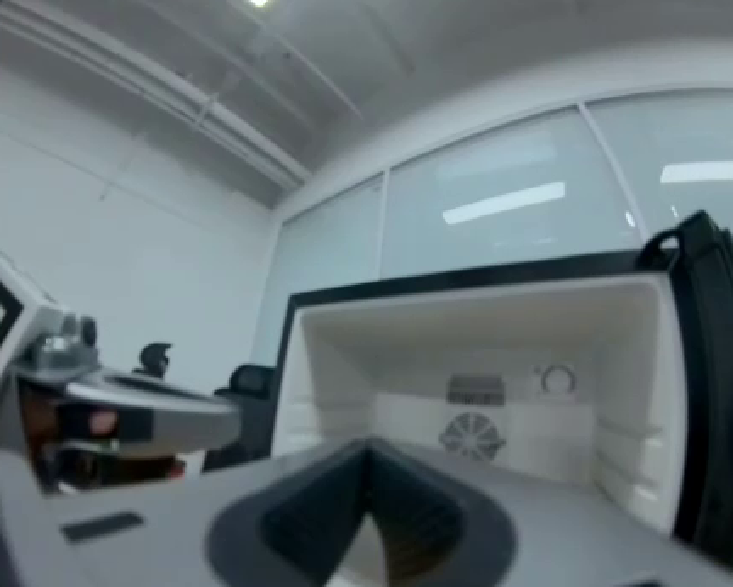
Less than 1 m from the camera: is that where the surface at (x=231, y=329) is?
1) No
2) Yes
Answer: 1
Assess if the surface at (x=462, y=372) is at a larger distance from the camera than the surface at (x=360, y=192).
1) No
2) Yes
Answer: 1
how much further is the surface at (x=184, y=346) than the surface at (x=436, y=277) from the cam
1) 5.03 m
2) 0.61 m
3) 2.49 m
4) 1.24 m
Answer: 4
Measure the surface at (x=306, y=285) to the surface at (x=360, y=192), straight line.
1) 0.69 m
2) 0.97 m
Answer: 1
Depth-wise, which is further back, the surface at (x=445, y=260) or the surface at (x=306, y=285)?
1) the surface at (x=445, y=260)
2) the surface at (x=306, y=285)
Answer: 2
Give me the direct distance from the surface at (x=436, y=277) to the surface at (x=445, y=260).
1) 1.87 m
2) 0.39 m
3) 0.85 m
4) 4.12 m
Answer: 3
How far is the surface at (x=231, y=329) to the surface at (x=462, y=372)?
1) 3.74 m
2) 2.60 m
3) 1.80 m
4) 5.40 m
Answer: 3
